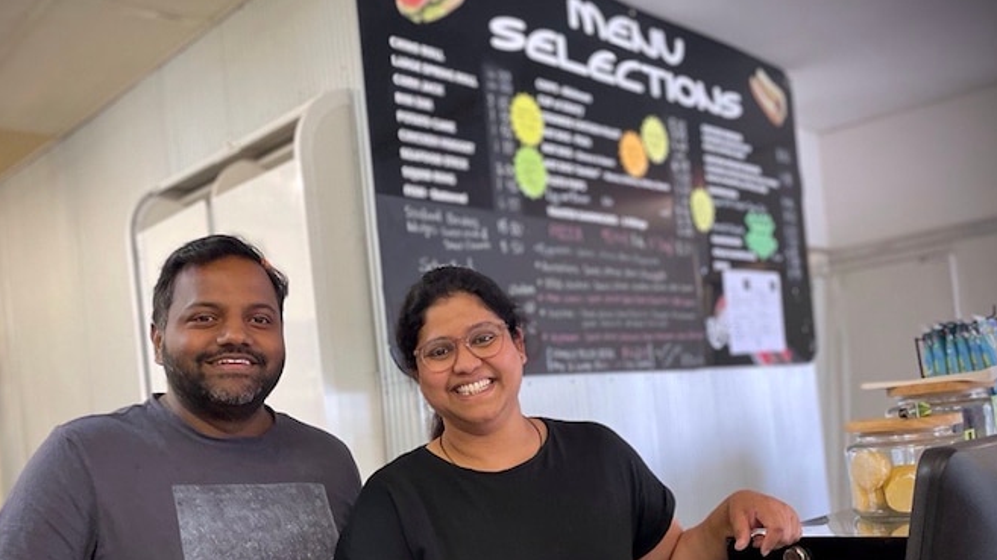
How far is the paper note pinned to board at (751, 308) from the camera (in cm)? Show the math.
Edges: (756, 269), (756, 357)
Actual span ≈ 28.9 cm
Span in pixels = 357 − 269 = 88 px
Focal length ≈ 950 px
Depth = focal length × actual span / span in pixels = 950 × 28.9 / 88 = 312.0 cm
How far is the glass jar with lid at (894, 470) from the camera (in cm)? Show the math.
Edges: (849, 435), (964, 435)
Actual span ≈ 17.8 cm
Span in pixels = 964 − 849 = 115 px
Depth = focal length × actual span / span in pixels = 950 × 17.8 / 115 = 147.0 cm
